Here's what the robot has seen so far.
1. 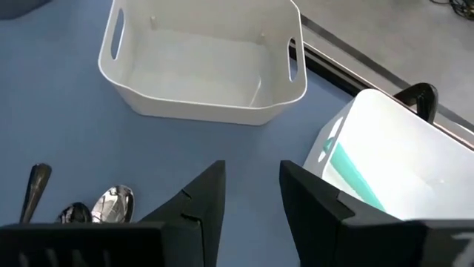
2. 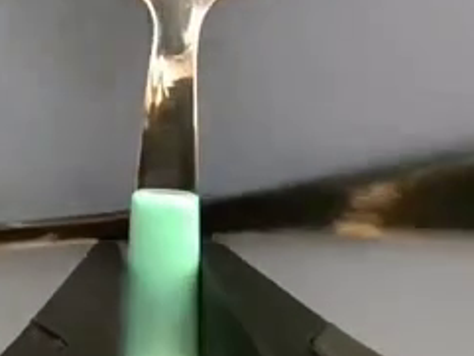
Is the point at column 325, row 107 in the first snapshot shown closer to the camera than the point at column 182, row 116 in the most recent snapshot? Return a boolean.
false
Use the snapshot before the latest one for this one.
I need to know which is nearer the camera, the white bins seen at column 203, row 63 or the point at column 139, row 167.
the point at column 139, row 167
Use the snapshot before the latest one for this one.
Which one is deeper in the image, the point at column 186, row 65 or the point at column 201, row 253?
the point at column 186, row 65
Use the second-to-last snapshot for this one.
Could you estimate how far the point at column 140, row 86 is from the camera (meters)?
0.291 metres
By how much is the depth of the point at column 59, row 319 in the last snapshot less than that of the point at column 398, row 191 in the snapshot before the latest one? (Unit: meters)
0.231 metres
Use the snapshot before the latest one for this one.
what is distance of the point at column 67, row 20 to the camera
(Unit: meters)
0.304 metres
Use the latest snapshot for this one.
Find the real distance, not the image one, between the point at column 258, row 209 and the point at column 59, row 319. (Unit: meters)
0.048 metres
